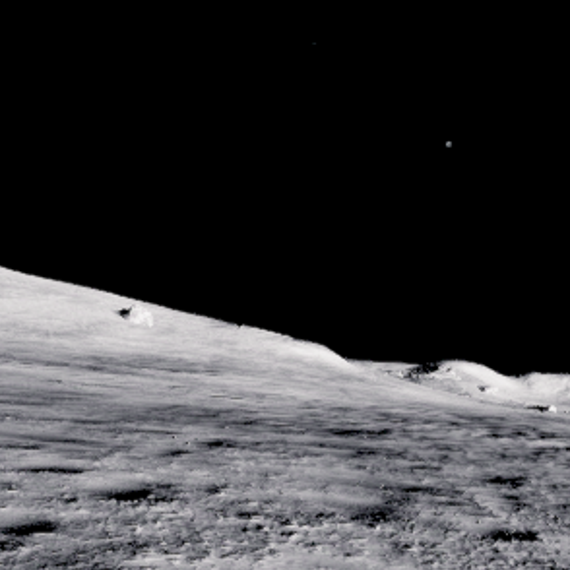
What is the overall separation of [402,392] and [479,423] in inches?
1373

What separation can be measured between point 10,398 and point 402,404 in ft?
101

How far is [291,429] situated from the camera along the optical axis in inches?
513

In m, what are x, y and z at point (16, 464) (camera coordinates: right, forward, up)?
(-2.51, 5.65, -1.70)

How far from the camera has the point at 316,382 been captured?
51.5 m

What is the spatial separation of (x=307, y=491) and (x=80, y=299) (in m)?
75.0

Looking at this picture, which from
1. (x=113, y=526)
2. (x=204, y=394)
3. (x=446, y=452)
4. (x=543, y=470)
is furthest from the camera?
(x=204, y=394)

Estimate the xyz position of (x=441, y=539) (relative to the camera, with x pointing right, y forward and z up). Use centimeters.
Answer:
(122, 484, -203)

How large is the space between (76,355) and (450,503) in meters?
37.0

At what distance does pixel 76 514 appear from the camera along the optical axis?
4.17 meters

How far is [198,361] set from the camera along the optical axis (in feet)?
179

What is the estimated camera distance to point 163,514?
14.8 ft

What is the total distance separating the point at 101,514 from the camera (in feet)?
14.0

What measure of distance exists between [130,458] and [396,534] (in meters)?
3.24

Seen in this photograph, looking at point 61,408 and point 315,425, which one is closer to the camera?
point 61,408

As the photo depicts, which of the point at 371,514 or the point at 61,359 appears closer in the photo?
the point at 371,514

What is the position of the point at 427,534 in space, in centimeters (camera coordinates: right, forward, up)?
(115, 498, -204)

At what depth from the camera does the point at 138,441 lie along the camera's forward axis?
27.2ft

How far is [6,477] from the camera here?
5.03 m

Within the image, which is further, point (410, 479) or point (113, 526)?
point (410, 479)

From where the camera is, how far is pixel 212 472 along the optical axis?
6.59 metres

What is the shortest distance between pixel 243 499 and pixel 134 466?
1512 mm

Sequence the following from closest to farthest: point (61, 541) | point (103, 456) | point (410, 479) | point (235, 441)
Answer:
1. point (61, 541)
2. point (103, 456)
3. point (410, 479)
4. point (235, 441)
